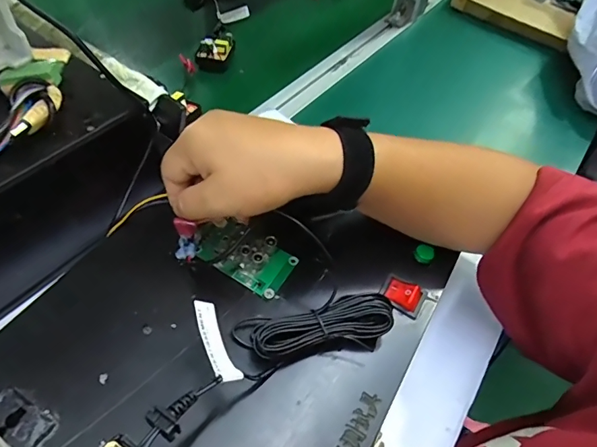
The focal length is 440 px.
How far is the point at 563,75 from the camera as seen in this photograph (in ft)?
2.023

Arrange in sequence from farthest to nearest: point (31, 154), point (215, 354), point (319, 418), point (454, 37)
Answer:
point (454, 37) > point (31, 154) > point (319, 418) > point (215, 354)

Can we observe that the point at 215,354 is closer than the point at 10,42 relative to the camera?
Yes

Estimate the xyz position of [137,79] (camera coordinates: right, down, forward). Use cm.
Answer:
(-16.4, -14.6, 44.5)

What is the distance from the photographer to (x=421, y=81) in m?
0.686

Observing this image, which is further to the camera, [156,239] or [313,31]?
[313,31]

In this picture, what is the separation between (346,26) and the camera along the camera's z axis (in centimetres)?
84.3

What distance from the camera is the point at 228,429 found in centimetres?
47.5

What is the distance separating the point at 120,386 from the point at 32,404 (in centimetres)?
4.7

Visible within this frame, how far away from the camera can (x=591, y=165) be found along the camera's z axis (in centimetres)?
65.5

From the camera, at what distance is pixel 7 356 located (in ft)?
0.902

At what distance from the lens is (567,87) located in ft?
1.982

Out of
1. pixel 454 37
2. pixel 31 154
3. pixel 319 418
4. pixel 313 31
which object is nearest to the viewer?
pixel 319 418

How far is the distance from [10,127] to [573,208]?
0.353 metres

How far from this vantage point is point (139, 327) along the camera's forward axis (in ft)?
0.940

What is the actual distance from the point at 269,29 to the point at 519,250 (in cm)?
59.5

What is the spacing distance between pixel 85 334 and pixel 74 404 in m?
0.046

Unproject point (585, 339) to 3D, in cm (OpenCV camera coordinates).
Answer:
(16.2, 6.6, 24.8)

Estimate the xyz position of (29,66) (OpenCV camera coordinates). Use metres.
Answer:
(-0.199, -0.116, 0.325)

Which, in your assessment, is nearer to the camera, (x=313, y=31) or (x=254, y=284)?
(x=254, y=284)

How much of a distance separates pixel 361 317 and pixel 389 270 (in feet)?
0.258

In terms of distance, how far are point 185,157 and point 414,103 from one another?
1.697ft

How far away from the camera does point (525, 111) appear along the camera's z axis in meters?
0.571
